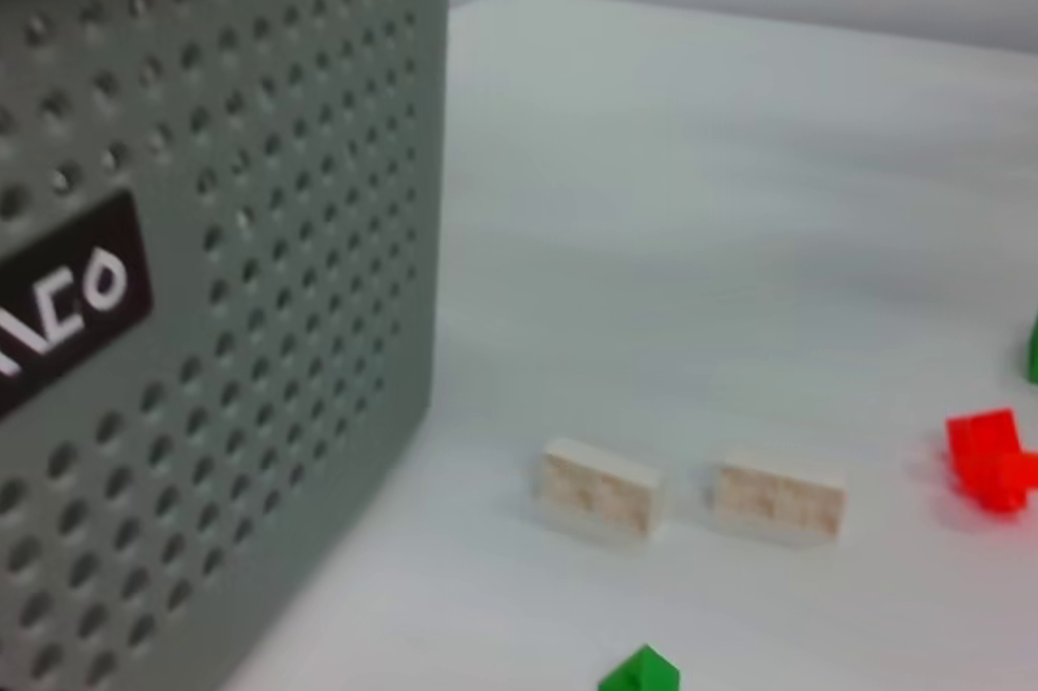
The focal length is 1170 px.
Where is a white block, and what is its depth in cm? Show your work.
Pixel: (589, 483)
Endpoints: (542, 468), (662, 509)
Apparent size = sqrt((662 - 542)**2 + (509 - 468)**2) = 127 px
Physical size ~ 3.3 cm
Distance from the camera = focal length * physical size / apparent size = 1170 * 3.3 / 127 = 30.4 cm
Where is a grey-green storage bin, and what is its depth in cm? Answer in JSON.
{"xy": [168, 83], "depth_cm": 18.1}
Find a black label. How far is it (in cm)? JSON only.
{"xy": [10, 332], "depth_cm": 16.0}
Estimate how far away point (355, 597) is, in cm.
27.3
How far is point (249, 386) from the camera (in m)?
0.219
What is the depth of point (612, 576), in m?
0.282
